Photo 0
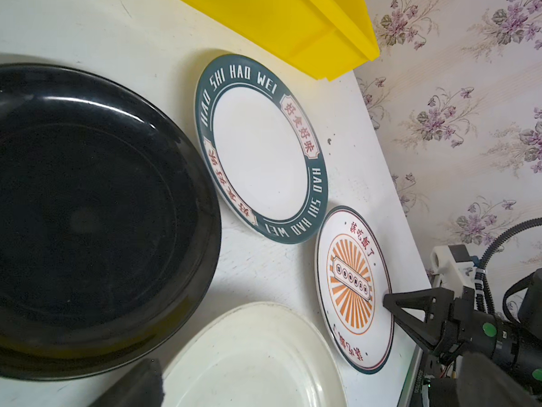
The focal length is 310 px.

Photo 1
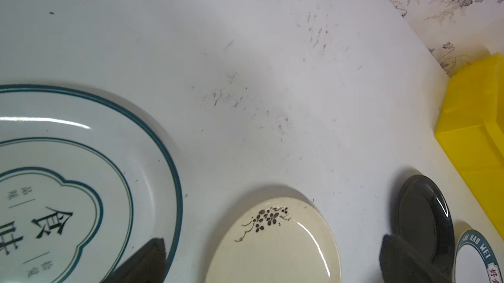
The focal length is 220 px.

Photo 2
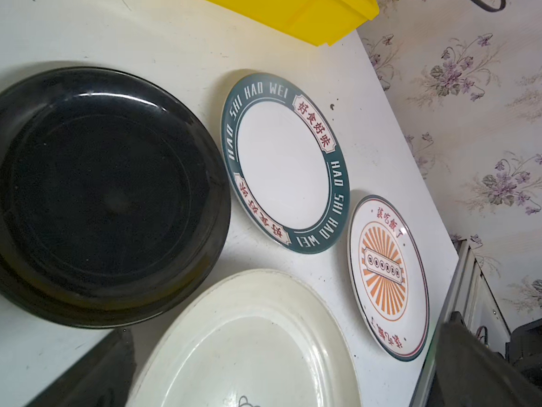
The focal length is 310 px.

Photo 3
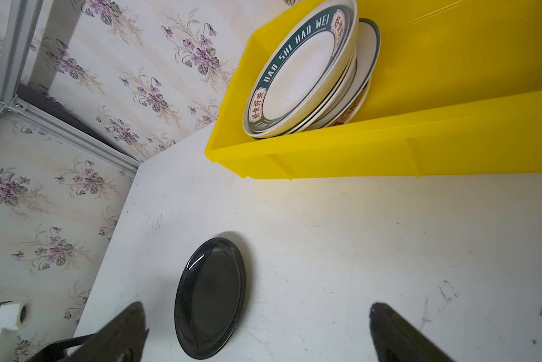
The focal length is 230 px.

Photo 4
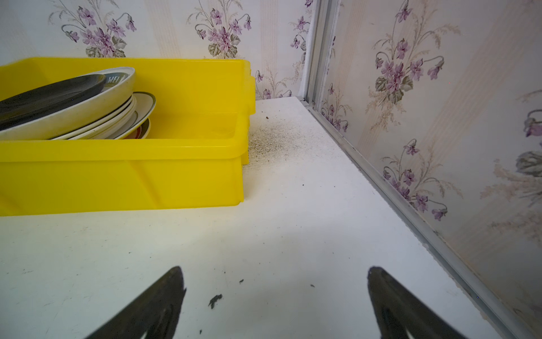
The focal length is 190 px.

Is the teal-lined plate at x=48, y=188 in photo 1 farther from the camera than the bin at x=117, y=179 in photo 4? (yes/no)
no
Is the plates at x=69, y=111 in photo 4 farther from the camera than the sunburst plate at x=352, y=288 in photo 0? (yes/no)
no
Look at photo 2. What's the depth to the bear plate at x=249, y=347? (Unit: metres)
0.23
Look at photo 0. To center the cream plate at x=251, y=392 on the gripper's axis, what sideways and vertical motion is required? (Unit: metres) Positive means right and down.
[-0.04, 0.13]
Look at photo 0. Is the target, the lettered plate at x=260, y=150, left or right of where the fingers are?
left
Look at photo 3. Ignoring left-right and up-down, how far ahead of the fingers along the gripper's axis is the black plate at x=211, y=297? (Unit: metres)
0.17
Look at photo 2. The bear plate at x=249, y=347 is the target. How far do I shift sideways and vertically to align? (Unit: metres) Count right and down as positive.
[-0.03, 0.13]
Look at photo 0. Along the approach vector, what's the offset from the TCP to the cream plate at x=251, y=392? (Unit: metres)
0.08
